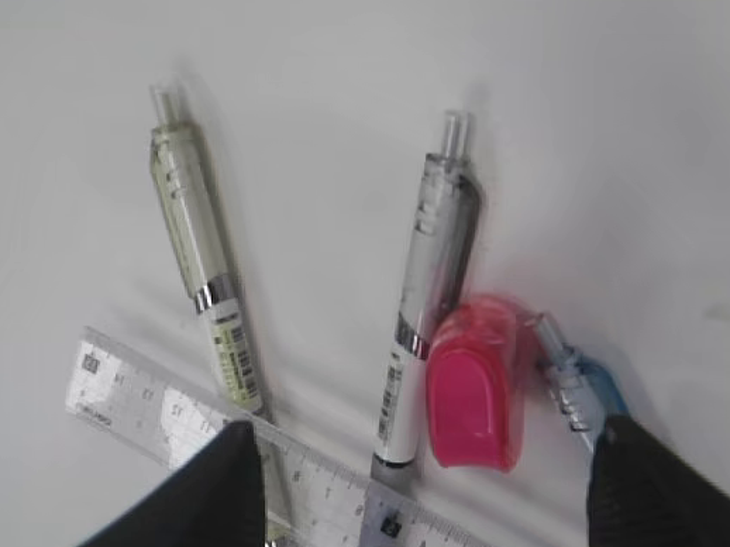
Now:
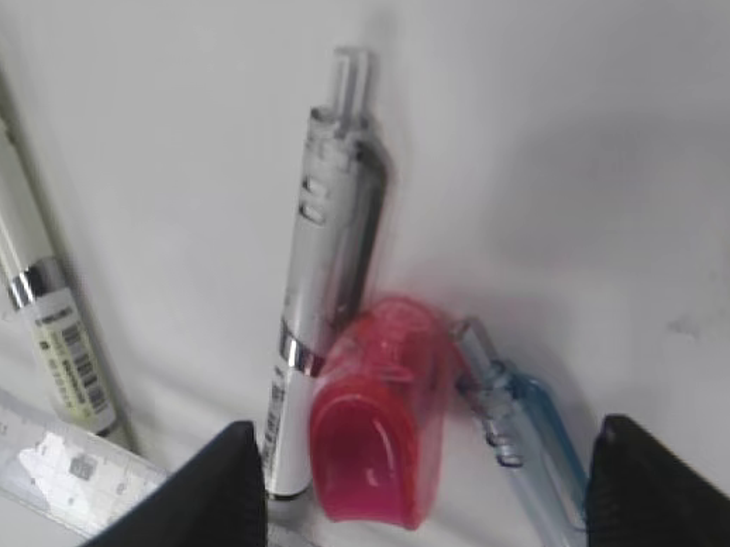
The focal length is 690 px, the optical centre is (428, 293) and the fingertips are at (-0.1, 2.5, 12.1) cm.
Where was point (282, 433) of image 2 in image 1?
[397, 407]
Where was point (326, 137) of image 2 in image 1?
[437, 172]
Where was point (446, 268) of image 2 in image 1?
[525, 272]
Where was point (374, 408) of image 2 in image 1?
[478, 360]
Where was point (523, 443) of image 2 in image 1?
[589, 412]
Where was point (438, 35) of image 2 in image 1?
[519, 98]
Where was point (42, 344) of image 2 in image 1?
[216, 339]
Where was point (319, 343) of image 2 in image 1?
[426, 331]
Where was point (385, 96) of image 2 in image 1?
[479, 144]
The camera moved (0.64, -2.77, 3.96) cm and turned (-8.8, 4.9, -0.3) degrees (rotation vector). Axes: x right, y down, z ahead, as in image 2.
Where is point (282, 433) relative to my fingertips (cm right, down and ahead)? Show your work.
Same point in image 1: (397, 407)
Lens distortion: small
Without the rotation = (397, 407) rotated by (8.8, -4.9, 0.3) degrees = (338, 300)
Shift in y = 300 - 433 = -133 px
Pixels from centre = 300 - 293 = 7 px
Depth = (focal length * move down - pixels from centre * move ahead) / shift = (690 * (-2.77) - 7 * 3.96) / (-133) = (-1911.3 - 27.72) / (-133) = -1939.02 / (-133) = 14.6 cm
Right of the camera = (x - centre x) * depth / focal length = (282 - 428) * 14.6 / 690 = -3.1 cm
Down from the camera = (y - centre y) * depth / focal length = (433 - 293) * 14.6 / 690 = 3.0 cm
Offset = (right, down, depth) - fingertips = (-3.1, 3.0, 14.6) - (-0.1, 2.5, 12.1) = (-3.0, 0.5, 2.5) cm
Between the fingers? no
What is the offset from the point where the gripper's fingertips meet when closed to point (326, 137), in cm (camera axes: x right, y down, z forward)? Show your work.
Same point in image 1: (437, 172)
Lens distortion: small
Without the rotation = (437, 172) rotated by (8.8, -4.9, 0.3) degrees = (378, 58)
Shift in y = 58 - 137 = -79 px
Pixels from centre = 58 - 293 = -235 px
Depth = (focal length * move down - pixels from centre * move ahead) / shift = (690 * (-2.77) - (-235) * 3.96) / (-79) = (-1911.3 - (-930.6)) / (-79) = -980.7 / (-79) = 12.4 cm
Right of the camera = (x - centre x) * depth / focal length = (326 - 428) * 12.4 / 690 = -1.8 cm
Down from the camera = (y - centre y) * depth / focal length = (137 - 293) * 12.4 / 690 = -2.8 cm
Offset = (right, down, depth) - fingertips = (-1.8, -2.8, 12.4) - (-0.1, 2.5, 12.1) = (-1.7, -5.3, 0.3) cm
Between the fingers? no
